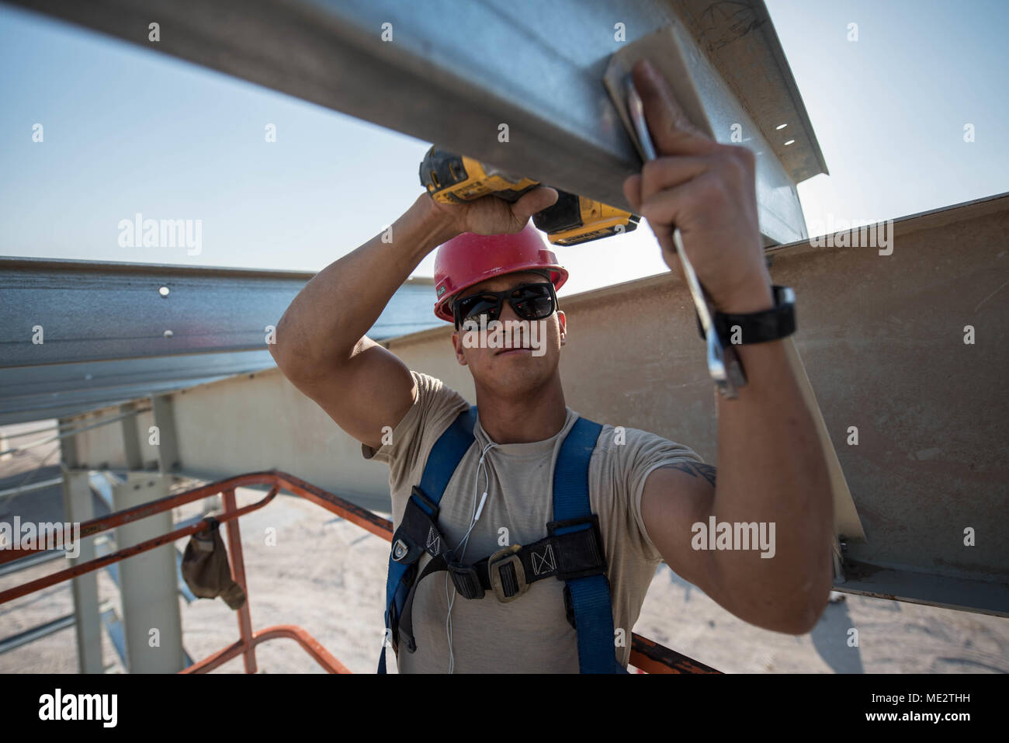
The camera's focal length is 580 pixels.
the white earphone cord depth: 32.4 inches
d_depth(the blue safety harness at column 514, row 560, the yellow cordless drill at column 508, row 188): 8.4 inches
the silver wrench distance to camera: 16.3 inches
depth at the black sunglasses: 36.3 inches
the surface at column 928, row 438 distance from lens: 32.3 inches
which nearer the surface at column 497, row 335 vs the surface at column 365, row 71: the surface at column 365, row 71
camera-to-red hard hat distance: 36.4 inches
camera-to-surface at column 336, row 317 distance: 32.9 inches
